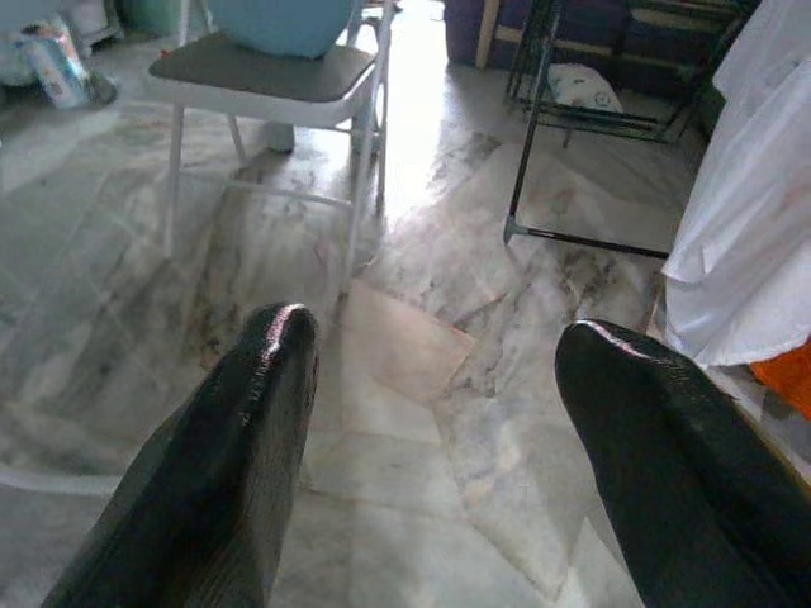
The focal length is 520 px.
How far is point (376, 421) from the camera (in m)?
0.89
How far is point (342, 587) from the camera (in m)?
0.71
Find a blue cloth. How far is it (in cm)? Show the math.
Position in the image: (302, 28)
Edge pixels: (221, 29), (342, 29)
Size in the image = 342 - 221 = 121 px
Physical size: about 22.7 cm
Depth = focal length * physical size / size in the image = 520 * 22.7 / 121 = 97.6 cm
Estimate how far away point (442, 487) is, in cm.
82.0
